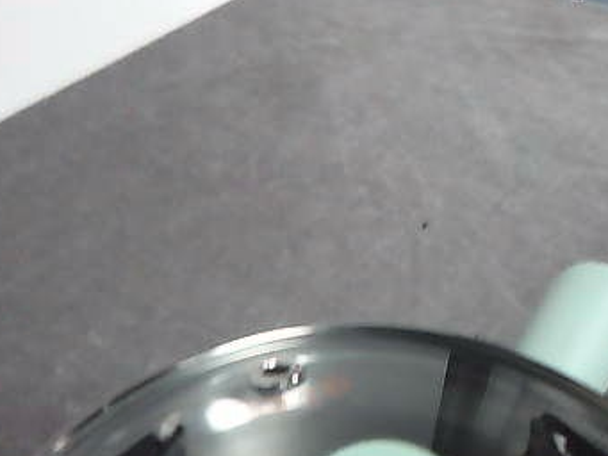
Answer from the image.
Prompt: Give me the range from the camera to the surface at (175, 70).
[A] 560 centimeters
[B] 269 centimeters
[C] 129 centimeters
[D] 62 centimeters
Response: D

Prompt: The surface at (491, 157) is how far from the camera?
[A] 25 centimeters
[B] 53 centimeters
[C] 111 centimeters
[D] 232 centimeters
Response: B

Prompt: Say which is more distant from the camera: the surface at (475, 440) or the surface at (186, 266).
[A] the surface at (475, 440)
[B] the surface at (186, 266)
Response: B

Prompt: For this image, determine the depth of the surface at (491, 22).
[A] 69 centimeters
[B] 17 centimeters
[C] 34 centimeters
[D] 139 centimeters
Response: A

Prompt: What's the distance from my viewpoint to the surface at (132, 225)?
[A] 48 centimeters
[B] 16 centimeters
[C] 9 centimeters
[D] 27 centimeters
Response: A

Prompt: Guess how far the surface at (473, 232) is from the lens.
[A] 47 centimeters
[B] 13 centimeters
[C] 88 centimeters
[D] 25 centimeters
Response: A

Prompt: I'm wondering how far the surface at (491, 157) is from the surface at (491, 22).
[A] 14 centimeters
[B] 9 centimeters
[C] 6 centimeters
[D] 21 centimeters
Response: D

